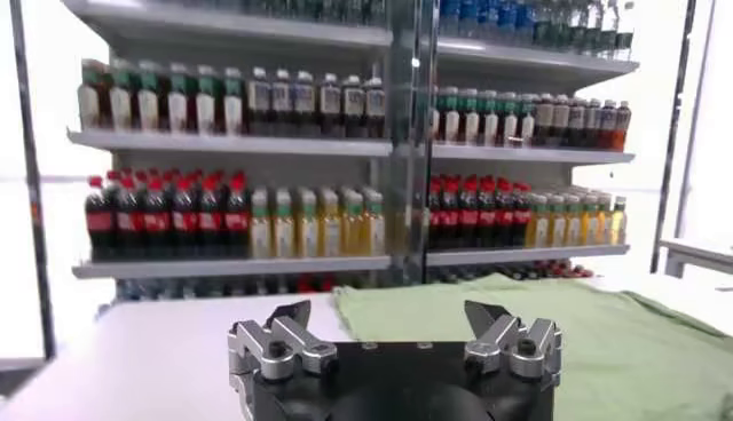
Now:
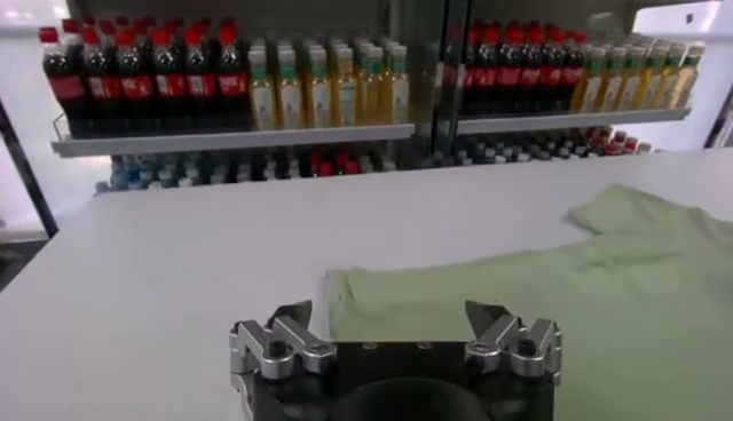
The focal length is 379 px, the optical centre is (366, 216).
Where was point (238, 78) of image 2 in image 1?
[242, 216]
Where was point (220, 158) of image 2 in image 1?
[215, 285]
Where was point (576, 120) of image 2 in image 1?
[532, 254]
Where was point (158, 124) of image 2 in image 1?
[168, 252]
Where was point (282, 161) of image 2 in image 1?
[272, 287]
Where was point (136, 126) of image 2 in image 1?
[149, 253]
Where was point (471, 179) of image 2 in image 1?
[427, 295]
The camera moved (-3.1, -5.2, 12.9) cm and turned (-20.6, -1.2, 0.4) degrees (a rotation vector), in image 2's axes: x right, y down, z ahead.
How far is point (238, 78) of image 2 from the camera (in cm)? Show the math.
Match in image 1: (242, 216)
Lens distortion: small
Without the rotation = (242, 216) rotated by (20.6, 1.2, -0.4) degrees = (242, 75)
Disparity in x = 242 - 238 = 4 px, too small to triangulate
Depth by eye: about 92.3 cm
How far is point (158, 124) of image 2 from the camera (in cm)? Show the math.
Match in image 1: (168, 252)
Lens distortion: small
Without the rotation = (168, 252) rotated by (20.6, 1.2, -0.4) degrees = (172, 115)
Disparity in x = 172 - 158 = 14 px
Pixels from centre = 172 - 366 = -194 px
Depth = (focal length * move right - pixels from centre * move ahead) / disparity = (379 * (-3.1) - (-194) * 12.9) / 14 = (-1174.9 - (-2502.6)) / 14 = 1327.7 / 14 = 94.8 cm
